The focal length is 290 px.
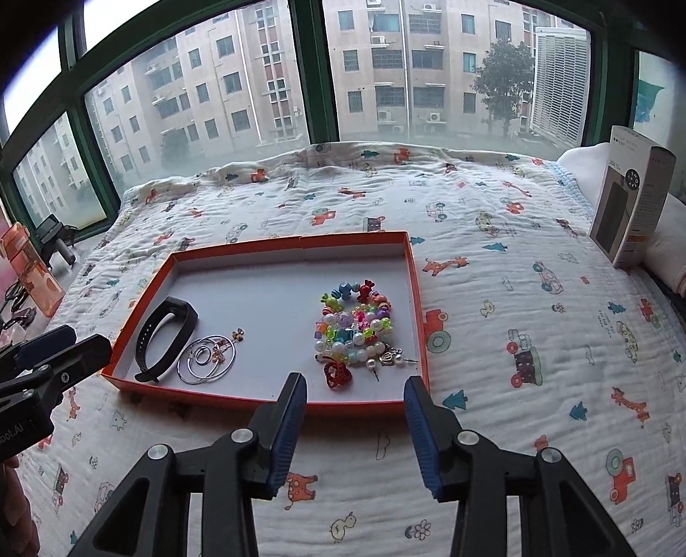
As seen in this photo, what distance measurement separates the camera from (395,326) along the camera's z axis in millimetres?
242

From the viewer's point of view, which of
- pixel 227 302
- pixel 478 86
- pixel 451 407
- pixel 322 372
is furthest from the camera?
pixel 478 86

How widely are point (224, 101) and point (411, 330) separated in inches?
22.06

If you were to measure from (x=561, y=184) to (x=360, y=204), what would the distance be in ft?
1.235

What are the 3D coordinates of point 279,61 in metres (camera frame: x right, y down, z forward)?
(-0.122, -0.411, 0.425)

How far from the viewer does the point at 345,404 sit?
16.5cm

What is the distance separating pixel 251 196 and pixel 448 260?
35.7 centimetres

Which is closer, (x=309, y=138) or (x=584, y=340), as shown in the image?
(x=584, y=340)

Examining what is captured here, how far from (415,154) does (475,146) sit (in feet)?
0.456

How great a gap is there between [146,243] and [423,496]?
1.772 ft

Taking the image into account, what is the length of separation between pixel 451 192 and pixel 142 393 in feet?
1.558

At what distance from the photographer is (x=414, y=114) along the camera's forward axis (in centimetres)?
48.4

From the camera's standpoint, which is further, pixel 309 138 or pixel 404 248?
pixel 309 138

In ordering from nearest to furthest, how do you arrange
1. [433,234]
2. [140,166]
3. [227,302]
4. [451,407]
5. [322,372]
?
1. [451,407]
2. [322,372]
3. [227,302]
4. [433,234]
5. [140,166]

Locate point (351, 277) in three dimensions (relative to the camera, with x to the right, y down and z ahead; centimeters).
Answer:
(0.8, -0.1, 29.6)

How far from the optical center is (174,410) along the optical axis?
201 millimetres

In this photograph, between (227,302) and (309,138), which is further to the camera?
(309,138)

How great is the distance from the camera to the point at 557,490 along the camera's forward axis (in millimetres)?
42

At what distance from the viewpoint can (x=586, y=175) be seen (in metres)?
0.365

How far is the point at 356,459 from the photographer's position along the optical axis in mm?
163

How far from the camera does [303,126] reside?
51.4cm

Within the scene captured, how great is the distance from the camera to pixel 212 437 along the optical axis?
182mm

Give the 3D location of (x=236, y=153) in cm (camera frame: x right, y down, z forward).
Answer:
(-22.8, -27.1, 55.4)
